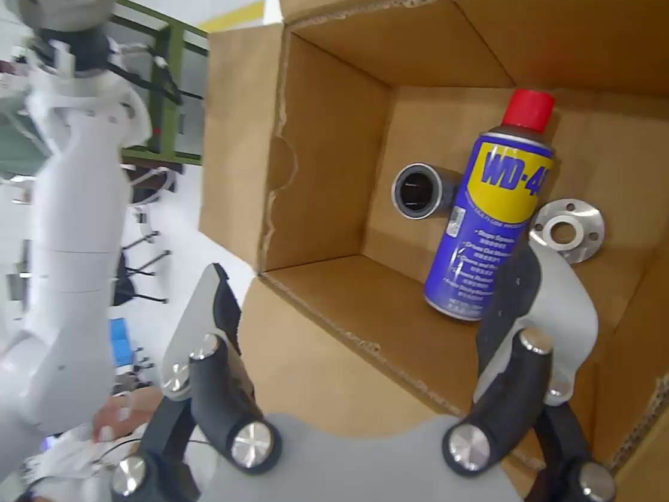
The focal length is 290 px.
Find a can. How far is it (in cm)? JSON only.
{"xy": [498, 214], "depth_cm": 22.7}
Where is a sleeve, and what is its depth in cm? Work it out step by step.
Position in the image: (419, 191)
Edges: (417, 219), (431, 164)
Span in the image = √((431 − 417)² + (219 − 164)²) = 57 px
True span ≈ 5.0 cm
Distance from the camera = focal length × true span ÷ span in the image = 290 × 5.0 ÷ 57 = 25.4 cm
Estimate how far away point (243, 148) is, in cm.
28.3
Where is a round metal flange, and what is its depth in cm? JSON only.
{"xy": [568, 229], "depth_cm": 24.0}
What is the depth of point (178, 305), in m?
2.603
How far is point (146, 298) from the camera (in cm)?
310.2
